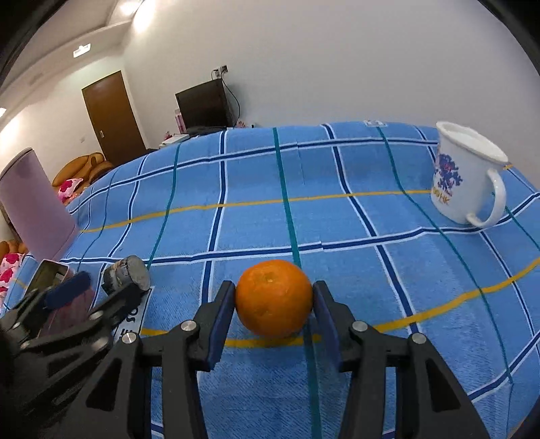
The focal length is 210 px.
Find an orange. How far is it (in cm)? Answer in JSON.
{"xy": [274, 293], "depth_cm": 10.2}
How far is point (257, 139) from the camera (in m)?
0.268
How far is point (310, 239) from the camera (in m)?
0.186
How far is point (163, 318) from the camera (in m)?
0.147
